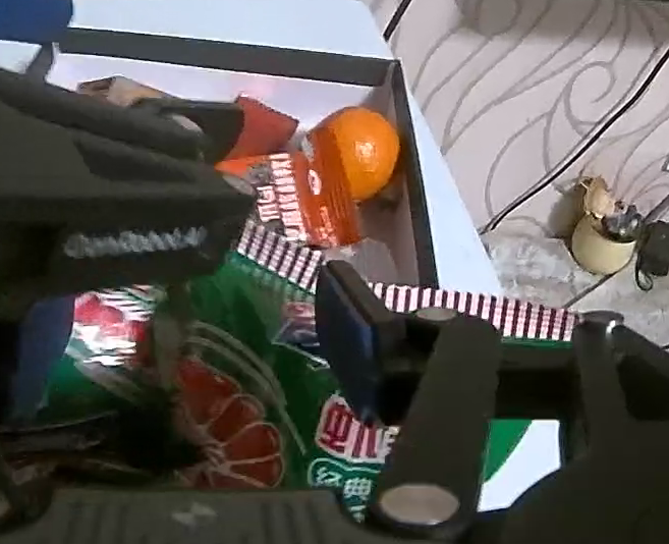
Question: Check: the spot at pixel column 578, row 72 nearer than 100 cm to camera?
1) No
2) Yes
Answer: 2

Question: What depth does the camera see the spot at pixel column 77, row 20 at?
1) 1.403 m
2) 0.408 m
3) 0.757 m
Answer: 2

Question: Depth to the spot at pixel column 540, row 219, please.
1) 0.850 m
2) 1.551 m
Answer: 1

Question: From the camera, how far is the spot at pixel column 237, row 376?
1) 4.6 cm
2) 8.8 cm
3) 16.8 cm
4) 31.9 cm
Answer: 3

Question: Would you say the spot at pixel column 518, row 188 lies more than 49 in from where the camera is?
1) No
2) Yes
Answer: 1

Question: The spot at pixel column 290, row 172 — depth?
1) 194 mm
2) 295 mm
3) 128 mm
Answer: 2

